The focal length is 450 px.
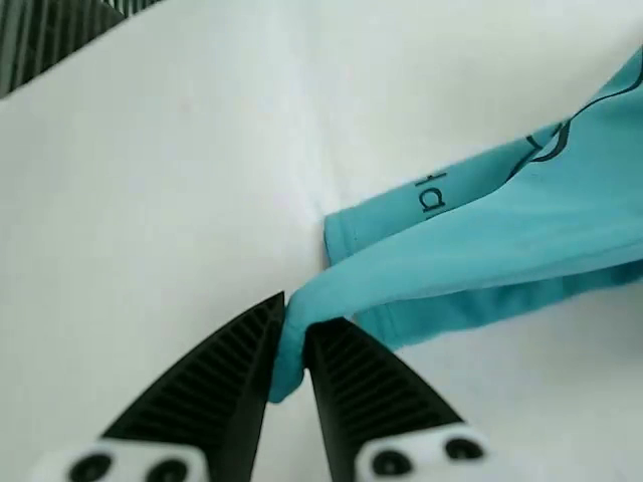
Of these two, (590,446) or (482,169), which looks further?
(482,169)

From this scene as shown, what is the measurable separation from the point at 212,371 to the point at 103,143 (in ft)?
1.363

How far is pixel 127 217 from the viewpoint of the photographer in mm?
403

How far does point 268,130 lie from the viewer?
1.184ft

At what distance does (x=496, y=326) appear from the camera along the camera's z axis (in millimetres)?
248

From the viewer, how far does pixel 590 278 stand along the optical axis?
0.232m

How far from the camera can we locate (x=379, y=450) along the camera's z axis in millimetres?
75

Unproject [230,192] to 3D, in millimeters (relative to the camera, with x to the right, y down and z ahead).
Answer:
(-72, -39, 360)

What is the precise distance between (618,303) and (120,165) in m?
0.404

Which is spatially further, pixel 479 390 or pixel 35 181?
pixel 35 181

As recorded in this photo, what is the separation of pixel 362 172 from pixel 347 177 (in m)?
0.011

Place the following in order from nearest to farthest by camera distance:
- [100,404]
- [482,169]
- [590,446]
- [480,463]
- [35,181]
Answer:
[480,463] → [590,446] → [482,169] → [100,404] → [35,181]

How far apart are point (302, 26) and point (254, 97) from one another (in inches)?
2.74

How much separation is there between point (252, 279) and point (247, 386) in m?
0.232

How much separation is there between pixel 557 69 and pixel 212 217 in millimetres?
259

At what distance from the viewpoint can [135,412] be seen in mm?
85

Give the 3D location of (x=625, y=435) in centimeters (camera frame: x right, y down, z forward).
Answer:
(14.1, 9.0, 20.9)

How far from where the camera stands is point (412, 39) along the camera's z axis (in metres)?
0.326

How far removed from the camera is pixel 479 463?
7.2cm

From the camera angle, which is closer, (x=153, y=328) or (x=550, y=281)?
(x=550, y=281)

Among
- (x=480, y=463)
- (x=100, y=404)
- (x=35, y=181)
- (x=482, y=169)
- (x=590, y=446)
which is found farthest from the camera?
(x=35, y=181)

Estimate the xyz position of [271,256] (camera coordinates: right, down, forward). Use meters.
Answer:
(-0.035, 0.011, 0.324)

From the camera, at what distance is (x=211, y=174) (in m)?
0.375
